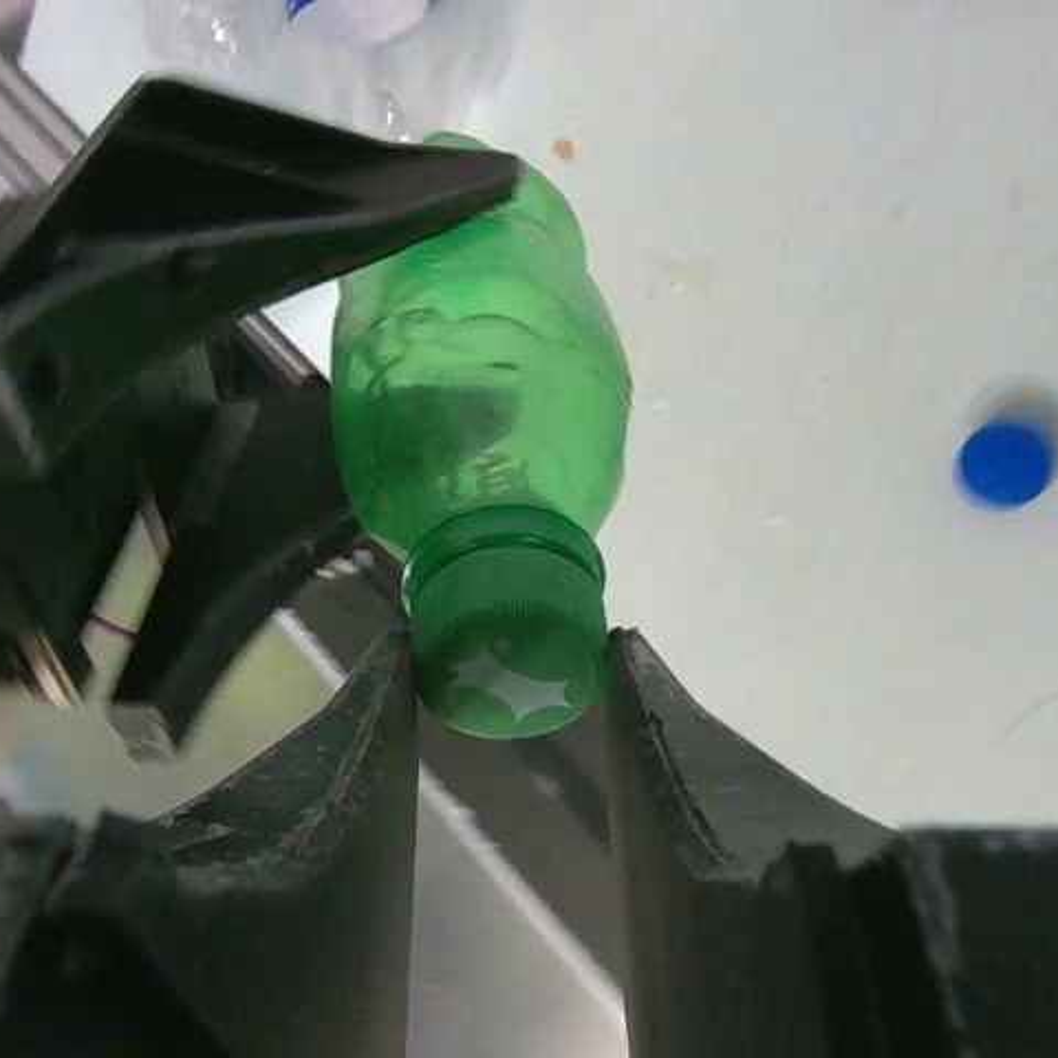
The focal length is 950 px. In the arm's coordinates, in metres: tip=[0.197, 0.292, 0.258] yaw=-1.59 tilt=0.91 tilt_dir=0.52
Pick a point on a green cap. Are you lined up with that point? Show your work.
Green cap: at (508, 638)
Going straight down, the gripper lands at: (890, 496)
Offset right in the picture ≈ 0.009 m, after correcting for the viewing angle (in raw pixels, the point is left of the landing spot)
Offset up in the picture ≈ 0.005 m, after correcting for the viewing angle (in raw pixels, the point is below the landing spot)
Picture right, in the arm's axes = (cos(yaw), sin(yaw)) = (cos(-1.59), sin(-1.59)) = (-0.019, -1.000)
Picture up, in the arm's axes = (-sin(yaw), cos(yaw)) = (1.000, -0.019)
Move = offset right · picture right + offset up · picture up = 0.009 · (-0.019, -1.000) + 0.005 · (1.000, -0.019) = (0.005, -0.009) m
New position = tip + move = (0.197, 0.292) + (0.005, -0.009) = (0.202, 0.283) m
Distance to move = √(0.005² + (-0.009)²) = 0.010 m
Lined up (within 0.02 m)? 0.010 < 0.02, so yes
